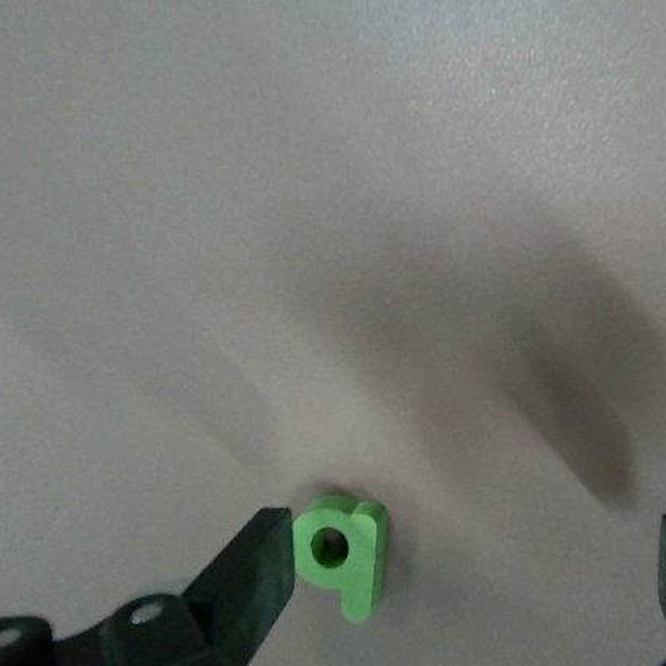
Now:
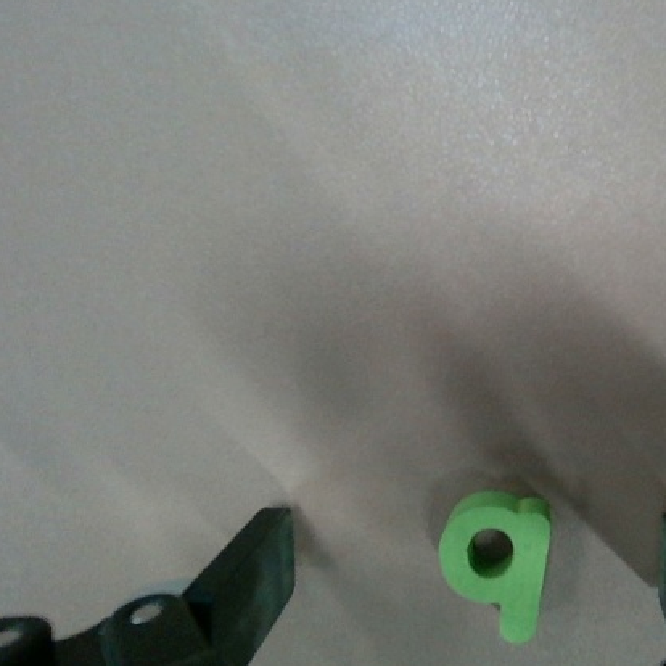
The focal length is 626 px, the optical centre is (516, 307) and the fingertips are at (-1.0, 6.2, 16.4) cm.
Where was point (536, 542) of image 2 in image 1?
[366, 539]
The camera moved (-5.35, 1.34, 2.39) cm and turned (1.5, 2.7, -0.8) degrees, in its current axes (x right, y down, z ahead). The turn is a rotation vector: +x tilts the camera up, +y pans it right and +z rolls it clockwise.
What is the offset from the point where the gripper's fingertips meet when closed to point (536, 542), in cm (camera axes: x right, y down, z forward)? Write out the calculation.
Match in image 1: (366, 539)
Lens distortion: small
Without the rotation = (366, 539) rotated by (-1.5, -2.7, 0.8) degrees = (329, 559)
Disparity in x = 329 - 536 = -207 px
Pixels from centre = 329 - 516 = -187 px
Depth = (focal length · move right - pixels from centre · move ahead) / disparity = (626 · (-5.35) - (-187) · 2.39) / (-207) = (-3349.1 - (-446.93)) / (-207) = -2902.17 / (-207) = 14.0 cm
Right of the camera = (x - centre x) · depth / focal length = (536 - 516) · 14.0 / 626 = 0.4 cm
Down from the camera = (y - centre y) · depth / focal length = (542 - 307) · 14.0 / 626 = 5.3 cm
Offset = (right, down, depth) - fingertips = (0.4, 5.3, 14.0) - (-1.0, 6.2, 16.4) = (1.4, -0.9, -2.4) cm
If I closed now, would that point be between the fingertips? maybe
